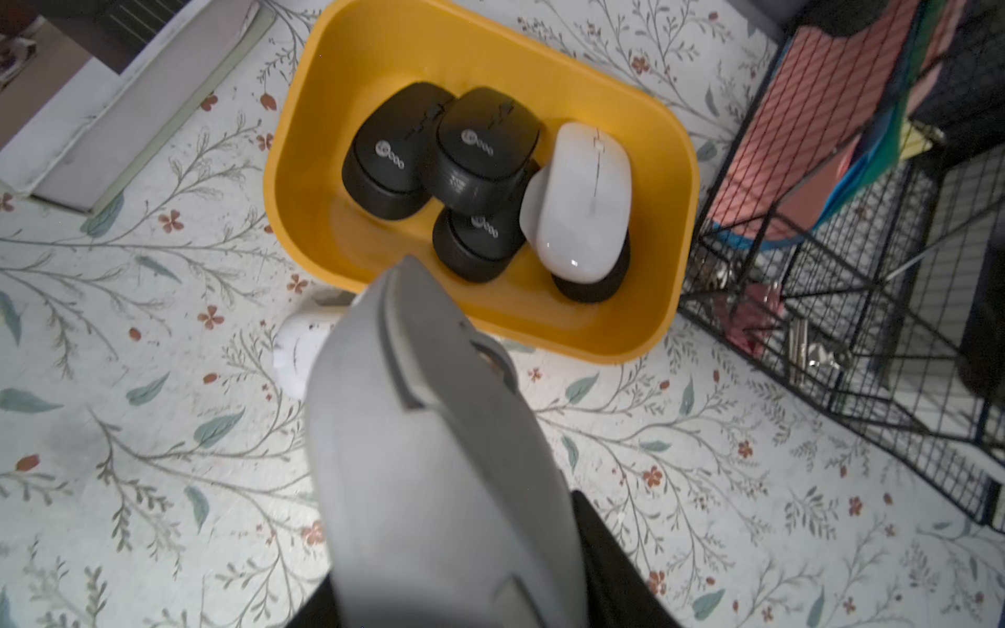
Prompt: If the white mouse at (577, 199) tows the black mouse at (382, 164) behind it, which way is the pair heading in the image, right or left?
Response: right

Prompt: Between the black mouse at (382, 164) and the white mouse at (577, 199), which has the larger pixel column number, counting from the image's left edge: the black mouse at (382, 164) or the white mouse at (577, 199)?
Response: the white mouse

